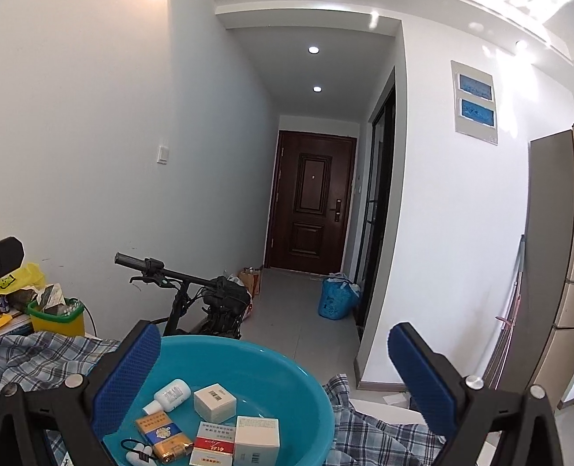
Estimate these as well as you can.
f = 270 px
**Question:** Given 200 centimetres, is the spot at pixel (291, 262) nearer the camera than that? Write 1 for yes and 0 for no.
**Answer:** 0

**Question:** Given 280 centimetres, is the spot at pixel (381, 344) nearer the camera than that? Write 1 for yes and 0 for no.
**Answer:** 1

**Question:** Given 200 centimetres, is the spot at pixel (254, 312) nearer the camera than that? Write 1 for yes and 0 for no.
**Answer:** 0

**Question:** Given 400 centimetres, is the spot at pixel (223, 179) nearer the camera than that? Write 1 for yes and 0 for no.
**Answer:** 1

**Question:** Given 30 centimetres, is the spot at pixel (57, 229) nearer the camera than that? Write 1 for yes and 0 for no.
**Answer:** 0

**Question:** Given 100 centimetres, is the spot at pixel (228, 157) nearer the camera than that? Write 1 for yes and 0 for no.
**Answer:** 0

